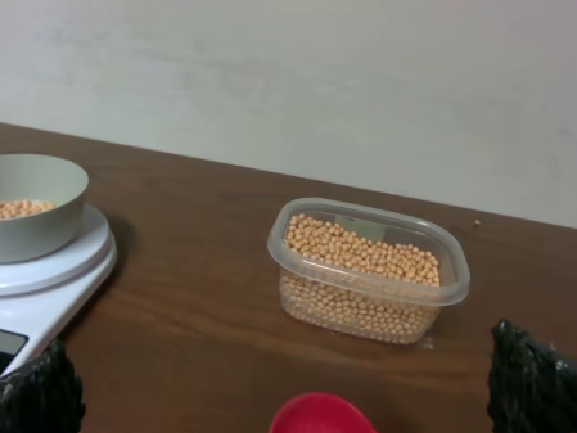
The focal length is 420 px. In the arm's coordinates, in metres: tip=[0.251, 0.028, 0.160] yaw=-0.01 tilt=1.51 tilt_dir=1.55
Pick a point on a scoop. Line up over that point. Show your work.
Scoop: pixel (320, 432)
Spot straight below the gripper: below the picture
Offset right in the picture ≈ 0.048 m
Offset up in the picture ≈ 0.097 m
Picture right, in the arm's axes = (cos(yaw), sin(yaw)) = (cos(-0.01), sin(-0.01)) = (1.000, -0.010)
Picture up, in the arm's axes = (-sin(yaw), cos(yaw)) = (0.010, 1.000)
Move = offset right * picture right + offset up * picture up = 0.048 * (1.000, -0.010) + 0.097 * (0.010, 1.000) = (0.049, 0.097) m
Target = tip + move = (0.251, 0.028) + (0.049, 0.097) = (0.300, 0.125) m
Distance to move = sqrt(0.049^2 + 0.097^2) = 0.109 m
Lined up already (within 0.02 m)? 0.109 >= 0.02, so no
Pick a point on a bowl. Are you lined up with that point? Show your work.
Bowl: pixel (7, 177)
Spot straight below the gripper: below the picture
Offset right in the picture ≈ -0.229 m
Offset up in the picture ≈ 0.279 m
Picture right, in the arm's axes = (cos(yaw), sin(yaw)) = (cos(-0.01), sin(-0.01)) = (1.000, -0.010)
Picture up, in the arm's axes = (-sin(yaw), cos(yaw)) = (0.010, 1.000)
Move = offset right * picture right + offset up * picture up = -0.229 * (1.000, -0.010) + 0.279 * (0.010, 1.000) = (-0.226, 0.281) m
Target = tip + move = (0.251, 0.028) + (-0.226, 0.281) = (0.025, 0.309) m
Distance to move = sqrt((-0.226)^2 + 0.281^2) = 0.361 m
Lined up (within 0.02 m)? 0.361 >= 0.02, so no
